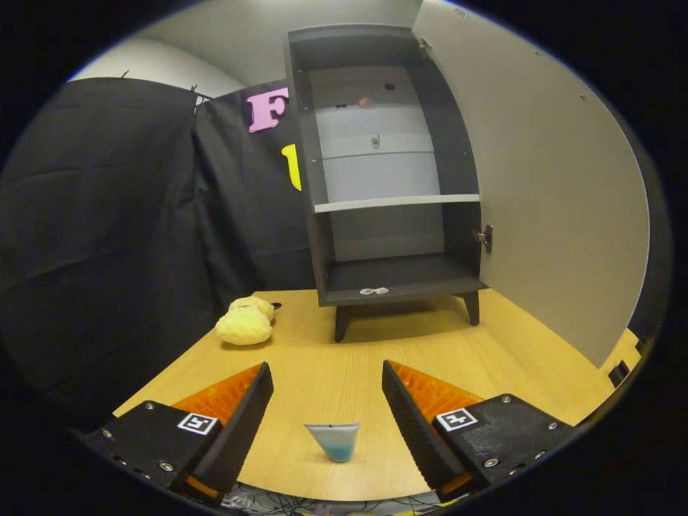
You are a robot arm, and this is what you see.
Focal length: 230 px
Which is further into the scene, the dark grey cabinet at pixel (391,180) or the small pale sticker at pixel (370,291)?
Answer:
the dark grey cabinet
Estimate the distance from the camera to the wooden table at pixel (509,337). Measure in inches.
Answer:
14.0 inches
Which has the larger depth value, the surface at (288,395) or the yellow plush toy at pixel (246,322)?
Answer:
the yellow plush toy at pixel (246,322)
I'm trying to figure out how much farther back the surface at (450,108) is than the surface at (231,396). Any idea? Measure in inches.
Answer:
12.2 inches
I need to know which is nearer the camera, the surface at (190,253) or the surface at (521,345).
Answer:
the surface at (521,345)
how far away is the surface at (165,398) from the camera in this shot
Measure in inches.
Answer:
10.2 inches
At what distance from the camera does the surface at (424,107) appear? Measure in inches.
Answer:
21.8 inches
